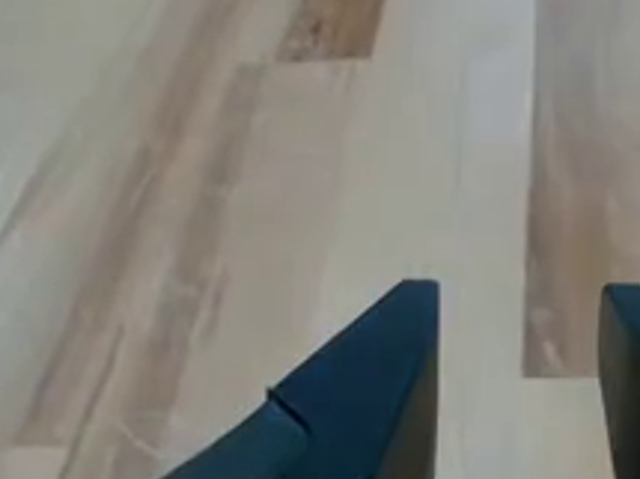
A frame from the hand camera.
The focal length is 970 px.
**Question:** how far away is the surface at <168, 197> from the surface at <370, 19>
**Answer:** 3.3 inches.

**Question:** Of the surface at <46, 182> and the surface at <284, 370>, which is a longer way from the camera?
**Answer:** The surface at <46, 182>.

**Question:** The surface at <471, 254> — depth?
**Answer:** 8.5 inches.

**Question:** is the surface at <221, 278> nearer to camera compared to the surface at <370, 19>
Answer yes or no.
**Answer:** Yes.

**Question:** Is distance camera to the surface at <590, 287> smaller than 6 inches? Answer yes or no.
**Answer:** No.

